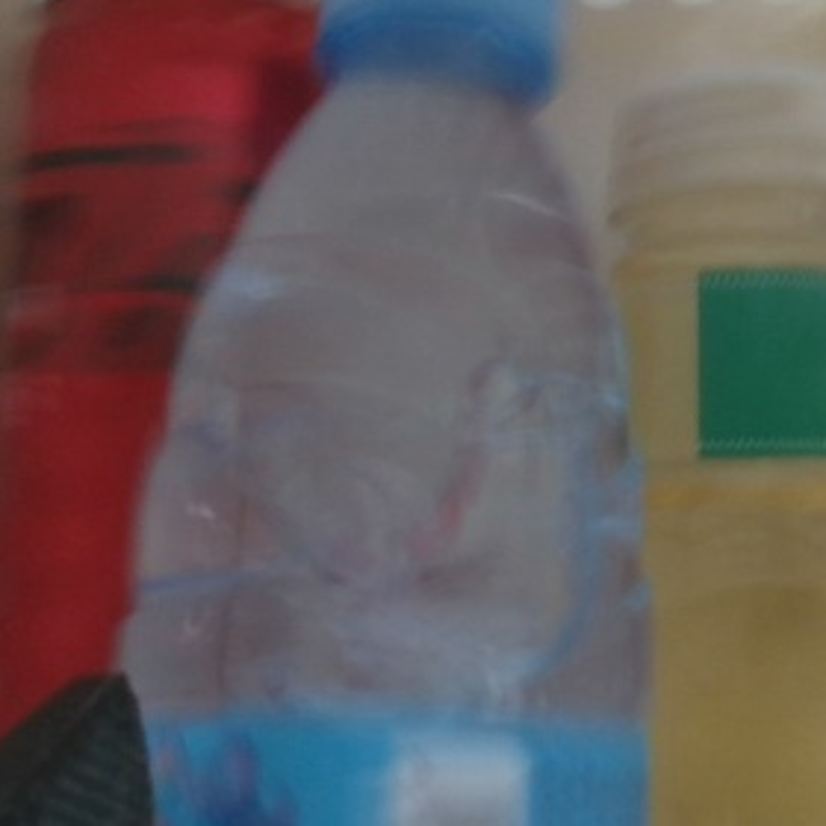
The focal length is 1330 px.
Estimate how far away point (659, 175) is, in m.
0.202
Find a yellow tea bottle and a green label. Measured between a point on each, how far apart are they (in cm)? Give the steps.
Yellow tea bottle: at (806, 653), depth ≈ 18.5 cm
Green label: at (789, 384), depth ≈ 19.3 cm
Offset across the image ≈ 3.8 cm
Depth offset = 19.3 - 18.5 = 0.8 cm
Distance = √(offset across the image² + depth offset²) = √(3.8² + 0.8²) = 3.9 cm
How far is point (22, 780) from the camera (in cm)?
9.6
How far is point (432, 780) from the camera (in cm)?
13.8
